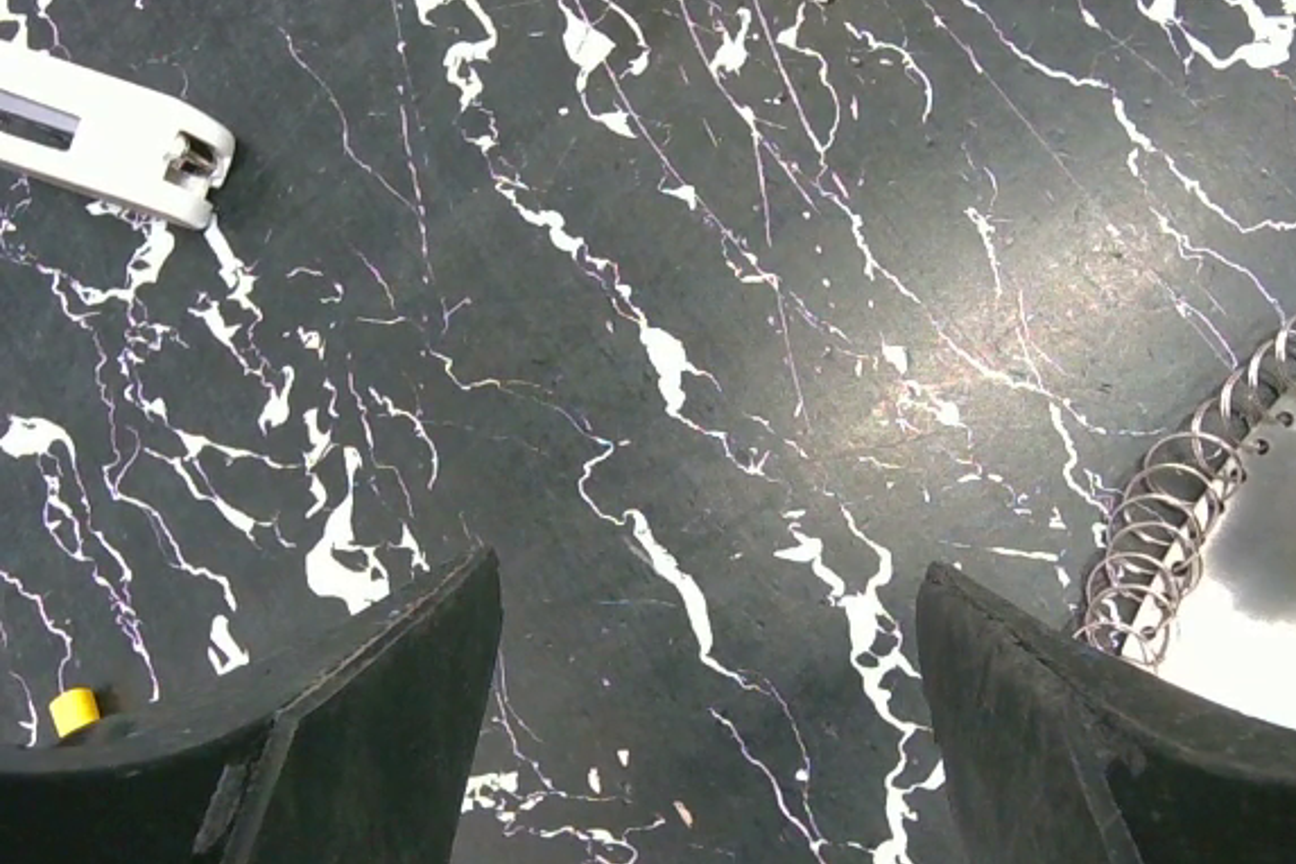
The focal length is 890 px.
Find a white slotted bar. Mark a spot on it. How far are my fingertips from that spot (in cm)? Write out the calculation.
Where the fingertips would meet: at (696, 576), depth ≈ 14.9 cm
White slotted bar: at (102, 141), depth ≈ 28.9 cm
Ahead = object depth - fingertip depth = 28.9 - 14.9 = 14.0 cm
Right of the fingertips ≈ -19.8 cm
Down from the fingertips ≈ -12.5 cm
Total distance = sqrt(ahead^2 + right^2 + down^2) = sqrt(14.0^2 + (-19.8)^2 + (-12.5)^2) = 27.3 cm
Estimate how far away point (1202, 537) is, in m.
0.24
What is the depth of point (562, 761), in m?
0.27
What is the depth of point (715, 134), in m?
0.27
